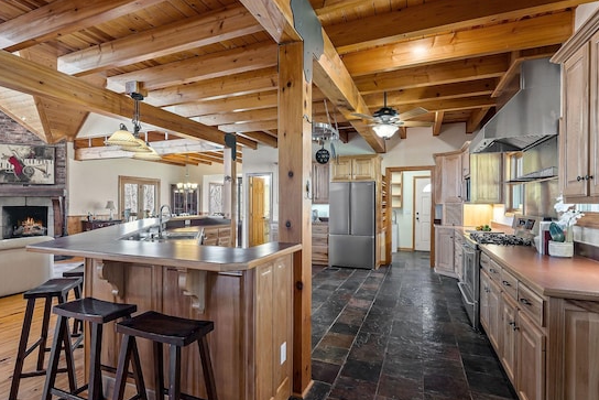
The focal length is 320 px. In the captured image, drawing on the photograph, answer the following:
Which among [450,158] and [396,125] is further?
[450,158]

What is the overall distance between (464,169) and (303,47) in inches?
160

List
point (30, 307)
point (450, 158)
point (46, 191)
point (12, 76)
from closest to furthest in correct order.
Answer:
point (30, 307)
point (12, 76)
point (450, 158)
point (46, 191)

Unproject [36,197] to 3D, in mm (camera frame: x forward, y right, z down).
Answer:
(7153, -6131, -47)

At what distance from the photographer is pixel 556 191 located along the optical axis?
2.93 m

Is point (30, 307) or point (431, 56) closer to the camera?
point (30, 307)

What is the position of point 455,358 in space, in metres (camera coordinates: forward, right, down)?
(2.66, 1.29, 1.32)

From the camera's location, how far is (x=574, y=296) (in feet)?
4.99

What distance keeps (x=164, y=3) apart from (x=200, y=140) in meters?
3.03

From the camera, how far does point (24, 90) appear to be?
290 cm

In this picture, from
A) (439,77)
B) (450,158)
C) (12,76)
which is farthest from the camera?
(450,158)

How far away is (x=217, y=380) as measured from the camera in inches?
68.0

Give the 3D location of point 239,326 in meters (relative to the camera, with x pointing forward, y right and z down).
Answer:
(1.68, -0.32, 0.68)

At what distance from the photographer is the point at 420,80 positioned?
12.4 ft

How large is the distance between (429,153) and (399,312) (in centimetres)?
368

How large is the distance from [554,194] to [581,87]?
1.31 m

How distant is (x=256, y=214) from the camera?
7.92m

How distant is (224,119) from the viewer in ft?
17.4

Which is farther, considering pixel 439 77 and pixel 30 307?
pixel 439 77

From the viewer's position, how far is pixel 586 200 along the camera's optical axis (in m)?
1.95

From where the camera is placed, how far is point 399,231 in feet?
28.6

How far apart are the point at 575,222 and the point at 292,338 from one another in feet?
7.30

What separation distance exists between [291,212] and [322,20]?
1656 mm
